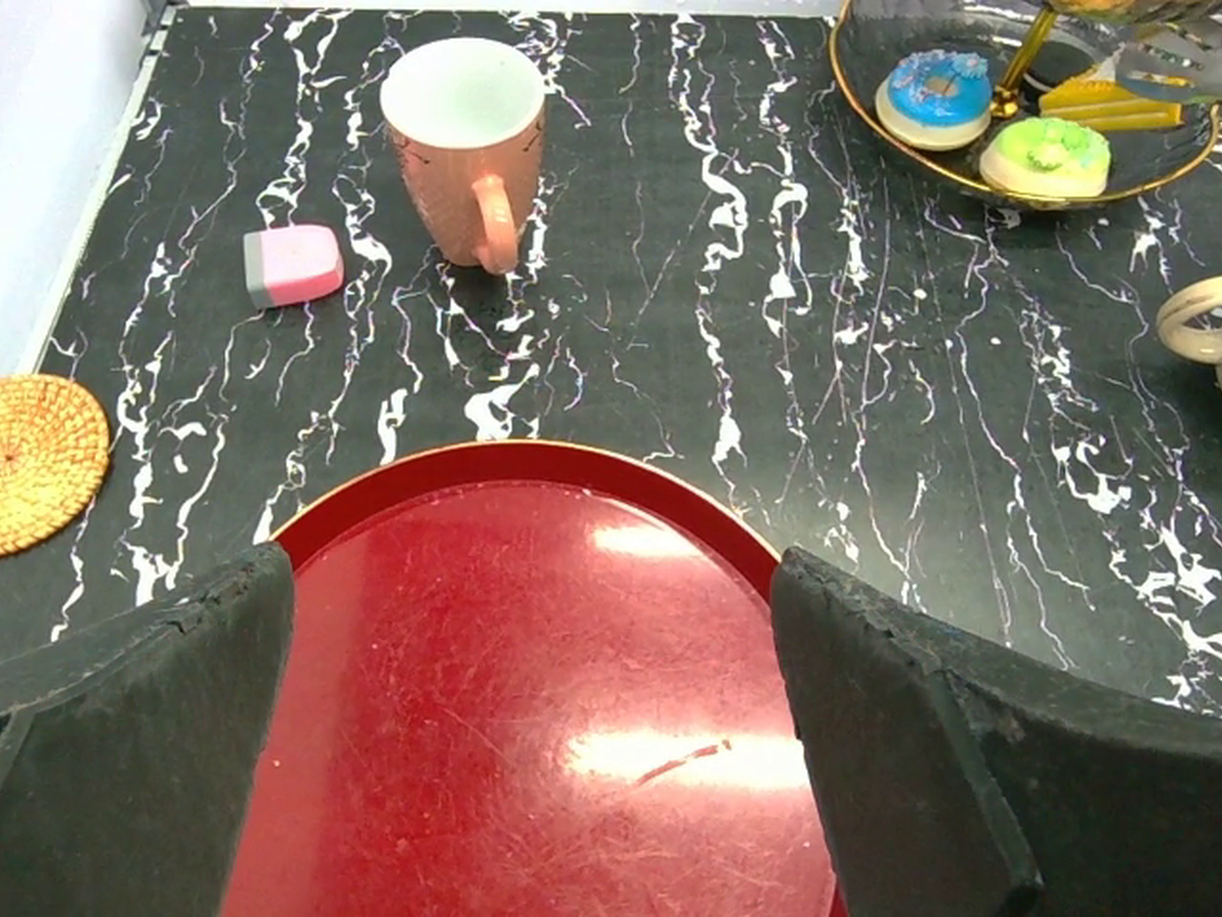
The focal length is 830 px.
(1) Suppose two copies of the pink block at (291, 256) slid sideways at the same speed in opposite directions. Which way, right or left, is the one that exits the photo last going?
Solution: right
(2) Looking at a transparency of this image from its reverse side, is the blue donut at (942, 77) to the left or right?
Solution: left
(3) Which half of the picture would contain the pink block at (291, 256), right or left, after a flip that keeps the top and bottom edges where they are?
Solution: right
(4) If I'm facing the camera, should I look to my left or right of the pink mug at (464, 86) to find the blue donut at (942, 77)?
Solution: left
